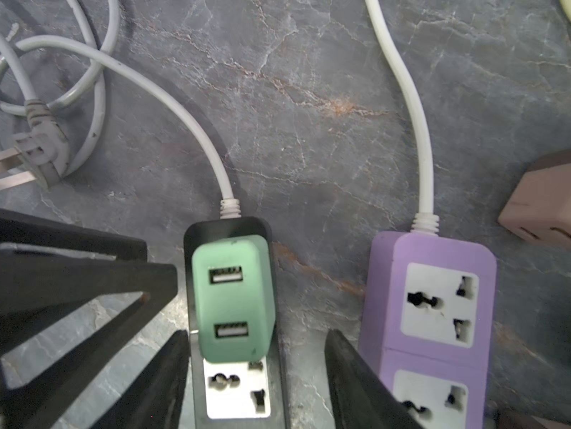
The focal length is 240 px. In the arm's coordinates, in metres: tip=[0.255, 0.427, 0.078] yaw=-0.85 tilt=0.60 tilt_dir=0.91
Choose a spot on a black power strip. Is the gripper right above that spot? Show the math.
Black power strip: at (225, 224)
Going straight down, the gripper lands at: (252, 344)
Offset right in the image ≈ -0.020 m
Offset up in the image ≈ 0.047 m
Image right, in the arm's axes = (cos(yaw), sin(yaw)) = (cos(-0.85), sin(-0.85)) = (0.660, -0.751)
Image up, in the arm's axes = (-sin(yaw), cos(yaw)) = (0.751, 0.660)
Move = offset right × image right + offset up × image up = -0.020 × (0.660, -0.751) + 0.047 × (0.751, 0.660) = (0.022, 0.046) m
New position = tip + move = (0.255, 0.427) + (0.022, 0.046) = (0.277, 0.473) m
Length of the move = √(0.022² + 0.046²) = 0.051 m
Lined up (within 0.02 m)? 0.051 ≥ 0.02, so no
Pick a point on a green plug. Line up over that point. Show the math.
Green plug: at (230, 297)
Going straight down, the gripper lands at: (252, 344)
Offset right in the image ≈ -0.007 m
Offset up in the image ≈ 0.019 m
Image right, in the arm's axes = (cos(yaw), sin(yaw)) = (cos(-0.85), sin(-0.85)) = (0.660, -0.751)
Image up, in the arm's axes = (-sin(yaw), cos(yaw)) = (0.751, 0.660)
Move = offset right × image right + offset up × image up = -0.007 × (0.660, -0.751) + 0.019 × (0.751, 0.660) = (0.010, 0.018) m
New position = tip + move = (0.255, 0.427) + (0.010, 0.018) = (0.265, 0.445) m
Length of the move = √(0.010² + 0.018²) = 0.021 m
Lined up before moving (within 0.02 m)? 0.021 ≥ 0.02, so no
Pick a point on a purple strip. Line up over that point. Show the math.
Purple strip: at (430, 297)
Going straight down, the gripper lands at: (252, 344)
Offset right in the image ≈ 0.086 m
Offset up in the image ≈ 0.011 m
Image right, in the arm's axes = (cos(yaw), sin(yaw)) = (cos(-0.85), sin(-0.85)) = (0.660, -0.751)
Image up, in the arm's axes = (-sin(yaw), cos(yaw)) = (0.751, 0.660)
Move = offset right × image right + offset up × image up = 0.086 × (0.660, -0.751) + 0.011 × (0.751, 0.660) = (0.065, -0.057) m
New position = tip + move = (0.255, 0.427) + (0.065, -0.057) = (0.320, 0.370) m
Length of the move = √(0.065² + (-0.057)²) = 0.086 m
Lined up before moving (within 0.02 m)? 0.086 ≥ 0.02, so no
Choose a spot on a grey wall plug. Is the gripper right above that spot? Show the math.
Grey wall plug: at (35, 149)
Going straight down, the gripper lands at: (252, 344)
Offset right in the image ≈ -0.139 m
Offset up in the image ≈ 0.090 m
Image right, in the arm's axes = (cos(yaw), sin(yaw)) = (cos(-0.85), sin(-0.85)) = (0.660, -0.751)
Image up, in the arm's axes = (-sin(yaw), cos(yaw)) = (0.751, 0.660)
Move = offset right × image right + offset up × image up = -0.139 × (0.660, -0.751) + 0.090 × (0.751, 0.660) = (-0.024, 0.164) m
New position = tip + move = (0.255, 0.427) + (-0.024, 0.164) = (0.231, 0.591) m
Length of the move = √((-0.024)² + 0.164²) = 0.166 m
Lined up (within 0.02 m)? 0.166 ≥ 0.02, so no
